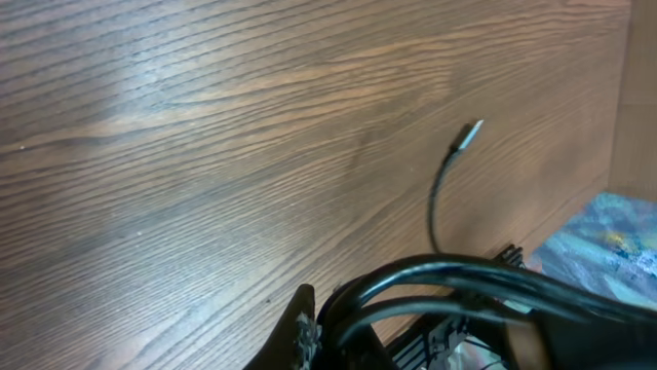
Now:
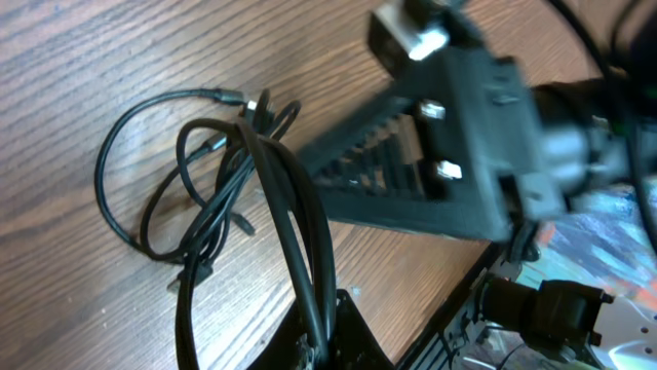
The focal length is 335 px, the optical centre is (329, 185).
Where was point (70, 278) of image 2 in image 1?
[117, 194]
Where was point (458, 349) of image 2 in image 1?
[437, 354]
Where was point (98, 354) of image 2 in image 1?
[124, 272]
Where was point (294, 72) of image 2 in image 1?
[359, 54]
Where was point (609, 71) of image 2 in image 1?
moved
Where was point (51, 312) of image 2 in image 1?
[94, 223]
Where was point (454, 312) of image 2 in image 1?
[440, 320]
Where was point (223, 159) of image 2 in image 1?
hidden
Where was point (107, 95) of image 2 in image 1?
[191, 29]
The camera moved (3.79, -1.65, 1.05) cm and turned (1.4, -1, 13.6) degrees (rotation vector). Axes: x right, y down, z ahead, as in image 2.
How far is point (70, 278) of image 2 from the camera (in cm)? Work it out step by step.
Match in image 1: (117, 194)
Lens distortion: small
With the camera's turn undone = (117, 194) rotated by (-1.4, 1, -13.6) degrees = (133, 251)
Parallax in x = 133 - 70 = 63 px
Pixels from centre = 133 - 329 = -196 px
Depth = (focal length * move right - pixels from centre * move ahead) / parallax = (335 * 3.79 - (-196) * 1.05) / 63 = (1269.65 - (-205.8)) / 63 = 1475.45 / 63 = 23.4 cm
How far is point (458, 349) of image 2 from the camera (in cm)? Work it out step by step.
Match in image 1: (437, 354)
Lens distortion: small
With the camera's turn undone = (437, 354) rotated by (-1.4, 1, -13.6) degrees = (483, 334)
Parallax in x = 483 - 458 = 25 px
Pixels from centre = 483 - 329 = 154 px
Depth = (focal length * move right - pixels from centre * move ahead) / parallax = (335 * 3.79 - 154 * 1.05) / 25 = (1269.65 - 161.7) / 25 = 1107.95 / 25 = 44.3 cm
